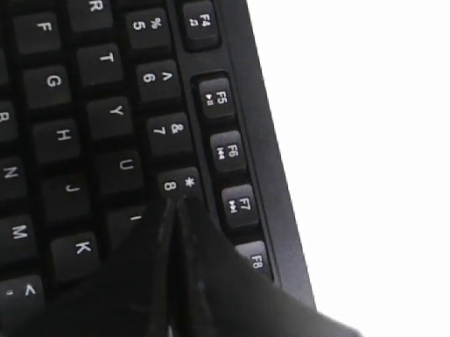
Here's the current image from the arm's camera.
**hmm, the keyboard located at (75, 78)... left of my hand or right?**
Going by the photo, left.

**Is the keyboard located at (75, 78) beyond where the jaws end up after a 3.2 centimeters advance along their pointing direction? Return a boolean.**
True

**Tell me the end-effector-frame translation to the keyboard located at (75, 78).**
It's 3.3 centimeters to the left, 3.9 centimeters up and 4.5 centimeters forward in the gripper's frame.

